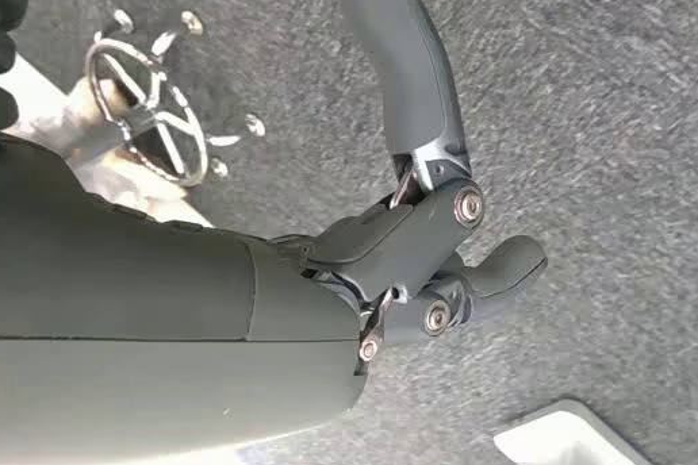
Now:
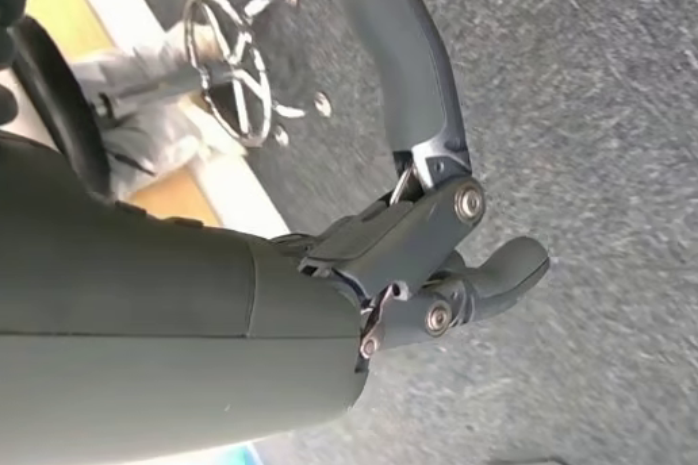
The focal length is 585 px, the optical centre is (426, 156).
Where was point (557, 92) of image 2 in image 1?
[484, 55]
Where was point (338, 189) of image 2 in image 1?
[292, 204]
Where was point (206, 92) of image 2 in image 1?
[130, 144]
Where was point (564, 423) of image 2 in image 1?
[565, 361]
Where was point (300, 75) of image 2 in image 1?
[225, 101]
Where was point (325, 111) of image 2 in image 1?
[259, 131]
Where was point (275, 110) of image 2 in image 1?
[208, 142]
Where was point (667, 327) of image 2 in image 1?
[636, 244]
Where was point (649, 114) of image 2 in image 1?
[574, 53]
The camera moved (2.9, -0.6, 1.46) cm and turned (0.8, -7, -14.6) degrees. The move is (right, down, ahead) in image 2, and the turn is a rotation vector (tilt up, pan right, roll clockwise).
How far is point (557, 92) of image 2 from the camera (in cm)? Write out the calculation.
Match in image 1: (484, 55)
Lens distortion: small
Without the rotation = (484, 55) rotated by (-0.8, 7, 14.6) degrees = (580, 89)
Disparity in x = 580 - 557 = 23 px
Pixels from centre = 580 - 426 = 154 px
Depth = (focal length * move right - pixels from centre * move ahead) / disparity = (585 * 2.9 - 154 * 1.46) / 23 = (1696.5 - 224.84) / 23 = 1471.66 / 23 = 64.0 cm
